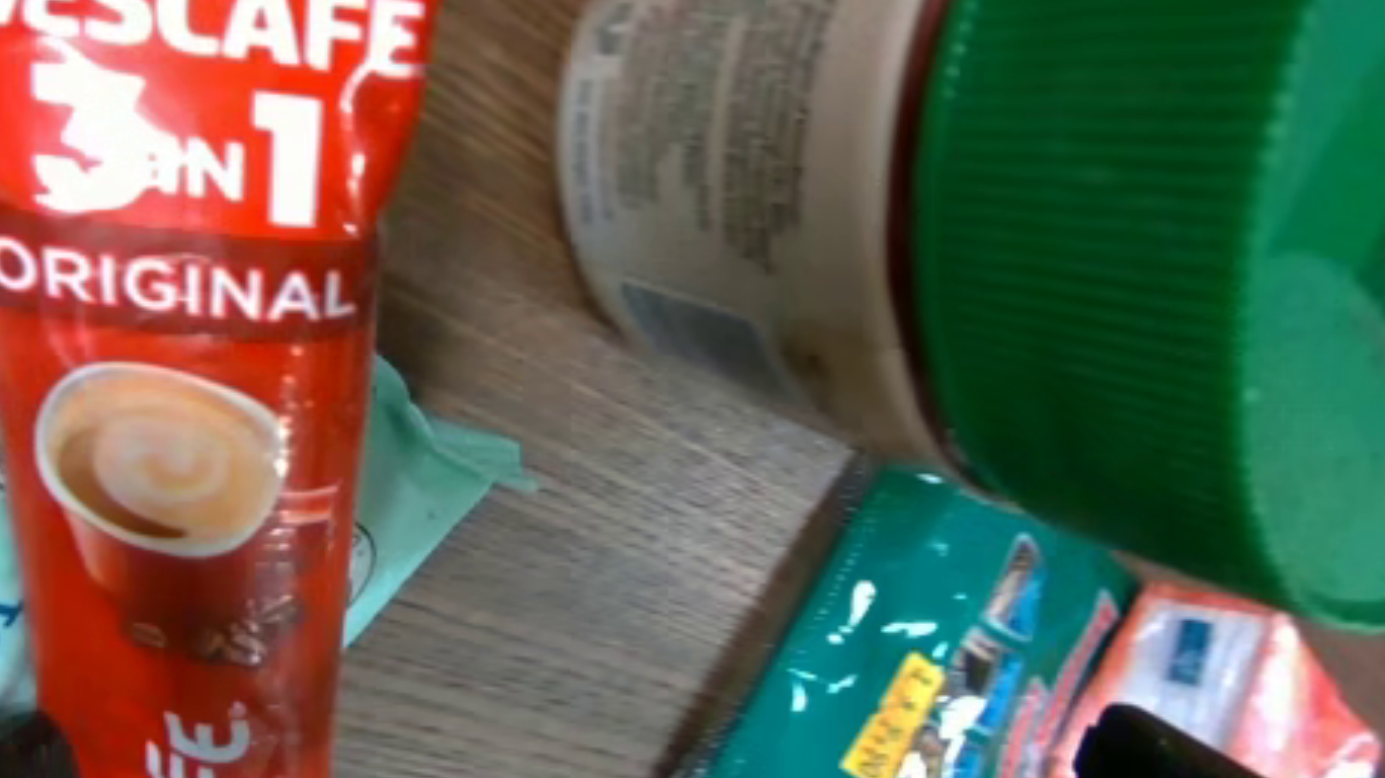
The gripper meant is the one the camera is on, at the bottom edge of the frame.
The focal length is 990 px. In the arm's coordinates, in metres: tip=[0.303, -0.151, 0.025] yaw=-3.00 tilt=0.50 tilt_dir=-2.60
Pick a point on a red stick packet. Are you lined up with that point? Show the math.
Red stick packet: pixel (177, 10)
Spot straight below the gripper: (423, 592)
Error right in the image ~ -0.029 m
Error up in the image ~ 0.067 m
Image right, in the arm's axes = (cos(yaw), sin(yaw)) = (cos(-3.00), sin(-3.00)) = (-0.990, -0.141)
Image up, in the arm's axes = (-sin(yaw), cos(yaw)) = (0.141, -0.990)
Move = error right * image right + error up * image up = -0.029 * (-0.990, -0.141) + 0.067 * (0.141, -0.990) = (0.038, -0.062) m
Goal = tip + move = (0.303, -0.151) + (0.038, -0.062) = (0.341, -0.213) m
Length of the move = sqrt(0.038**2 + (-0.062)**2) = 0.073 m
Lined up (within 0.02 m)? 0.073 >= 0.02, so no
